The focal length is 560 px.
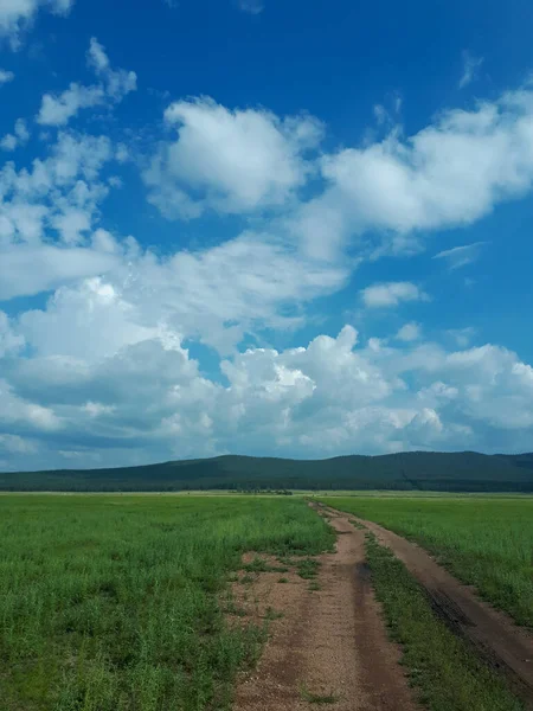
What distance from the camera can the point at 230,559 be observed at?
2302cm

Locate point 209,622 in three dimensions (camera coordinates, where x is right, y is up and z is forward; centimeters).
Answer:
(-140, -650, 1361)

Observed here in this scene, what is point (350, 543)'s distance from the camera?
104 ft

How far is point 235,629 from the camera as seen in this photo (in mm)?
12820

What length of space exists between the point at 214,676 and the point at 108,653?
2.44 meters

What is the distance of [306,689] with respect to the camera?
31.0 feet

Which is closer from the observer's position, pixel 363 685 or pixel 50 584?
pixel 363 685

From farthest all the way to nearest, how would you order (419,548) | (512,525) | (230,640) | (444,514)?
(444,514), (512,525), (419,548), (230,640)

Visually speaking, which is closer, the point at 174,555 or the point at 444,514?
the point at 174,555

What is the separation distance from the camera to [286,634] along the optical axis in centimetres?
1291

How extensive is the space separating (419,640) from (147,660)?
565cm

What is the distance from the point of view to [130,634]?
11.8 m

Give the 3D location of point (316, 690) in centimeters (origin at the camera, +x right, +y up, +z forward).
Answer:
(85, -563, 941)

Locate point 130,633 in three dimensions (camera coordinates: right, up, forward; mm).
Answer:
(-2892, -5923, 11922)

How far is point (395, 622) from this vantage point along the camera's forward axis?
13336mm

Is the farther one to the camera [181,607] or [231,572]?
[231,572]

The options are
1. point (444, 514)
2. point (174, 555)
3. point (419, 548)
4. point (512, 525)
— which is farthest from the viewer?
point (444, 514)

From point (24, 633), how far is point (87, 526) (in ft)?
93.9

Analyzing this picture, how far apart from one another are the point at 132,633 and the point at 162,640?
98 centimetres

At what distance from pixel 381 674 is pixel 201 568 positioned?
38.1 feet

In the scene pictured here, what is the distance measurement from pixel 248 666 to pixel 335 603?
6454mm

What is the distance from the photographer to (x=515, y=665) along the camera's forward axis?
10734mm

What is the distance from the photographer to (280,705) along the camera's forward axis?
880cm
